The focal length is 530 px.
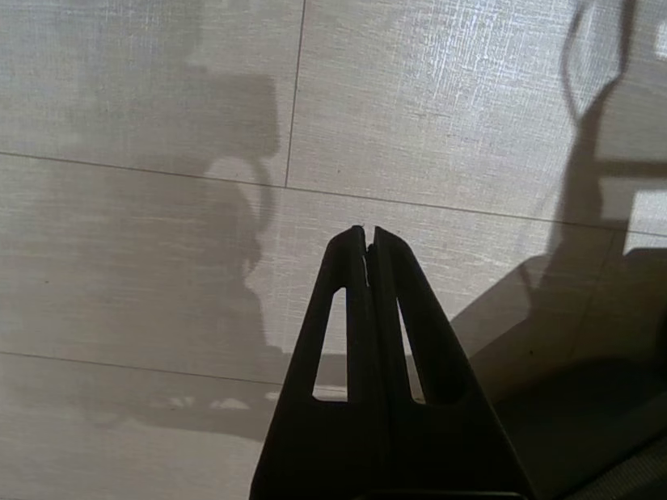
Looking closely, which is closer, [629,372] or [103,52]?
[103,52]

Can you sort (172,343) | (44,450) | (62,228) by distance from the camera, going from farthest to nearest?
(44,450), (172,343), (62,228)

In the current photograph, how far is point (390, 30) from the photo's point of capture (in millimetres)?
394

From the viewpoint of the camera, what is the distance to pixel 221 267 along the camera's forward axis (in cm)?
46.5

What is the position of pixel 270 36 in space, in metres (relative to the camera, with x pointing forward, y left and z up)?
(0.394, 0.047, 0.158)

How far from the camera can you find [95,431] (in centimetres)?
53.7

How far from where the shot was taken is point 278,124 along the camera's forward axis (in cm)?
41.9

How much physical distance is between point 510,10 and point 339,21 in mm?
123

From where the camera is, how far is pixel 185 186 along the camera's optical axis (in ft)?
1.43

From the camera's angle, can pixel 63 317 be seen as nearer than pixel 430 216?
No

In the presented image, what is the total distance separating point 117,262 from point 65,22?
19.4 centimetres

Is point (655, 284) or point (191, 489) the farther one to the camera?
point (191, 489)

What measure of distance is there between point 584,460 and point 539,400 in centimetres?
15.8

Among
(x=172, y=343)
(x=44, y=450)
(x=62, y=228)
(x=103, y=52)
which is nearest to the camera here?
(x=103, y=52)

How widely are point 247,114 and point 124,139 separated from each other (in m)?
0.10

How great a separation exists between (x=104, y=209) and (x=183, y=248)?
7.3 cm

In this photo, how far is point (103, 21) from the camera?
39.0 cm

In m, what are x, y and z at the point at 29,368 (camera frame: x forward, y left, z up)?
(0.507, 0.301, -0.117)

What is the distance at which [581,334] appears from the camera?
0.49 metres

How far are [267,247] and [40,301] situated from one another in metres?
0.22

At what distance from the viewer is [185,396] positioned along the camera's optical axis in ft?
1.70

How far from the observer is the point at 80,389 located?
51.6 centimetres

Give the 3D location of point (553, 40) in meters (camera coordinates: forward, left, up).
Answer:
(0.397, -0.162, 0.154)
